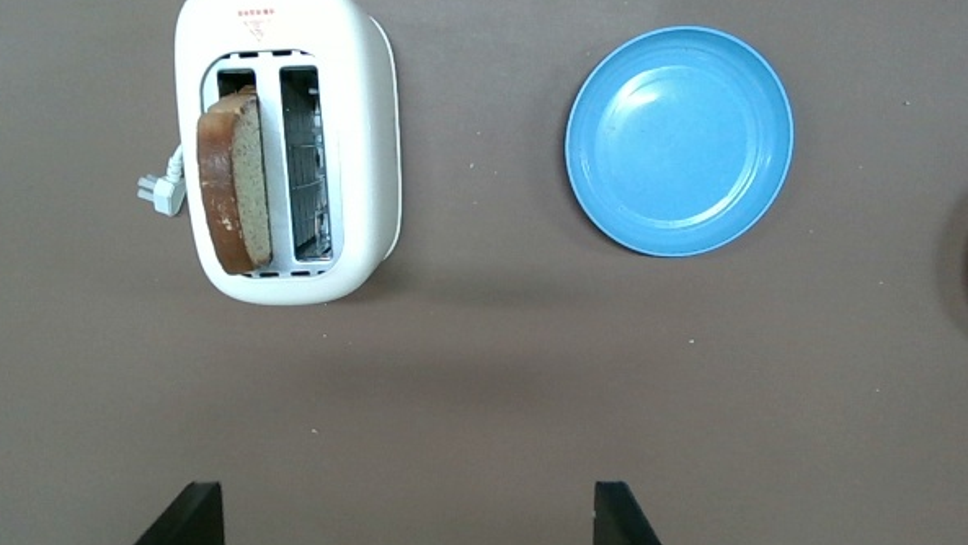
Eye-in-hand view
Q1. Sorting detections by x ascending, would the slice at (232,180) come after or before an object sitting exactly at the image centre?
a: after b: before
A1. b: before

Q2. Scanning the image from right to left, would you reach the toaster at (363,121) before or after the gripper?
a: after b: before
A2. a: after

